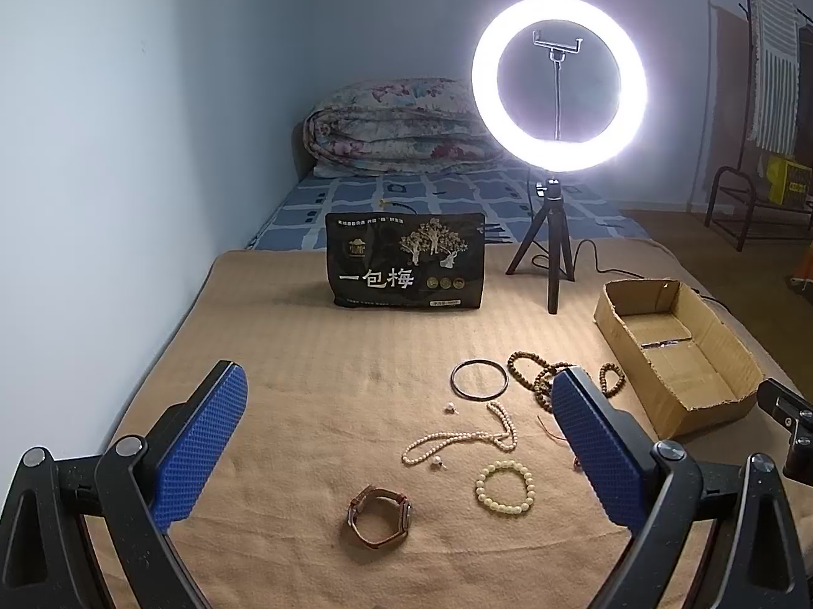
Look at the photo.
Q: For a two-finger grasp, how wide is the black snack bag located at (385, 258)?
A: Somewhere near 14.2 cm.
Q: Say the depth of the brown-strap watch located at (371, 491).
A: Looks like 30.4 cm.
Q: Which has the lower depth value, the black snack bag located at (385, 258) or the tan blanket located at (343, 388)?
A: The tan blanket is closest.
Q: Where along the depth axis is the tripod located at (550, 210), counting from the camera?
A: I'd say 56.1 cm.
